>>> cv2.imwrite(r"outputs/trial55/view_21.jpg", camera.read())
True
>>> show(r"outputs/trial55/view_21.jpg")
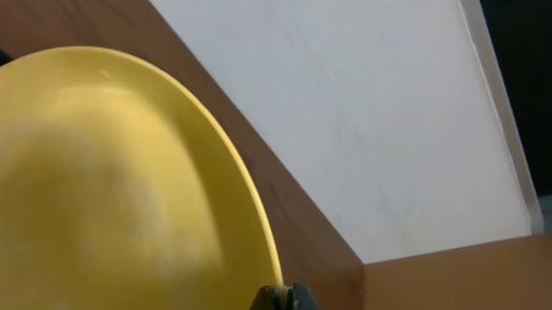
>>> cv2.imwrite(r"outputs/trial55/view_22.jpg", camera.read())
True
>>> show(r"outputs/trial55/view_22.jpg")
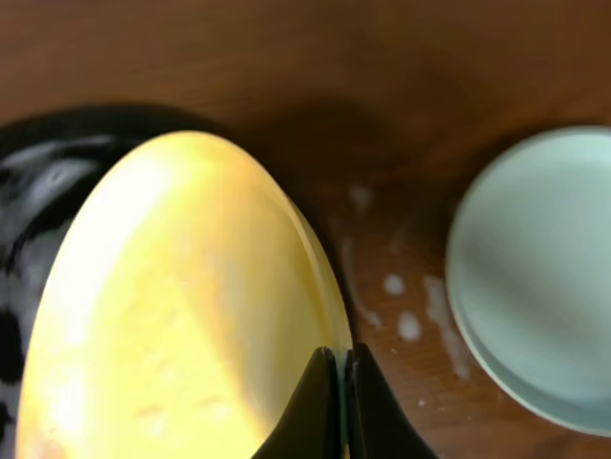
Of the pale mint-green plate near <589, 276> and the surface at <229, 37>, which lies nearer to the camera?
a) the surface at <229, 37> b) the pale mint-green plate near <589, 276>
b) the pale mint-green plate near <589, 276>
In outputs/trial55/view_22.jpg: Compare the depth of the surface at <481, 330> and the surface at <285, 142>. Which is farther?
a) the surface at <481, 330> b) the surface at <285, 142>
b) the surface at <285, 142>
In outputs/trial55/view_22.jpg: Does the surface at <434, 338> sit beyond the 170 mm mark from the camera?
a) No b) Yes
b) Yes
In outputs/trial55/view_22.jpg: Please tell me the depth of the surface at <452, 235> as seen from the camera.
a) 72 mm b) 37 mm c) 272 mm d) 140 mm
c) 272 mm
